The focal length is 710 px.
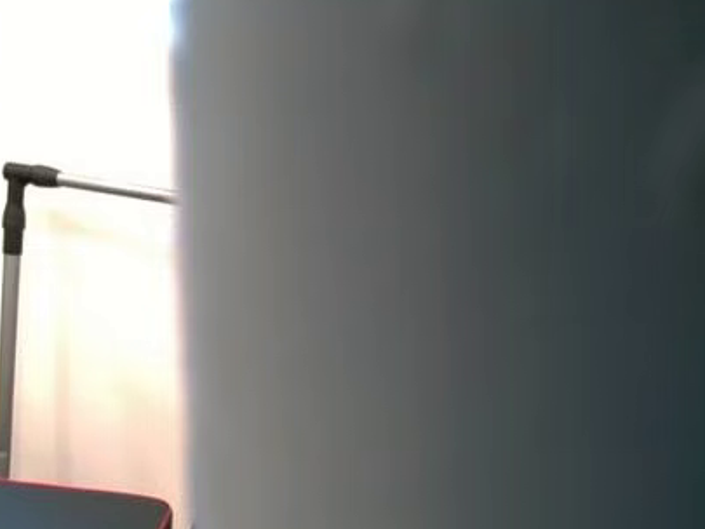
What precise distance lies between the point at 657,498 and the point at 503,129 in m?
0.035

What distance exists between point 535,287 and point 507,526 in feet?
0.075

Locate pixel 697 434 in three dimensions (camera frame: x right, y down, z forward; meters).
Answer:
(0.029, 0.015, 0.061)

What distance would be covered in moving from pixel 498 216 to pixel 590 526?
0.029 m

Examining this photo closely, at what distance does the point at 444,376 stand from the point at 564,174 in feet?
0.069

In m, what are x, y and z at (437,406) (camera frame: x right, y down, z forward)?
(0.008, 0.014, 0.066)

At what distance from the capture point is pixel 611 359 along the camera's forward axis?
0.062 meters

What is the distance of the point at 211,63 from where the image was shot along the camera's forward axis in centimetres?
8.9

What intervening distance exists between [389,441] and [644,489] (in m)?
0.023

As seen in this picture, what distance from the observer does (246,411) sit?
0.254 feet

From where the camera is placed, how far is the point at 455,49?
0.064 metres

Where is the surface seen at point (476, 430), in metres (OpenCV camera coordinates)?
(0.012, 0.016, 0.066)

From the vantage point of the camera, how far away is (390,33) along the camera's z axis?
2.60 inches

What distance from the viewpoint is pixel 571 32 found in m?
0.061

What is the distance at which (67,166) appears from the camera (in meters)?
1.043

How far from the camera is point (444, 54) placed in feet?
0.211

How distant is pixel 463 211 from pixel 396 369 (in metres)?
0.016

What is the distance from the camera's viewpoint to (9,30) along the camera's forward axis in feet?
3.222
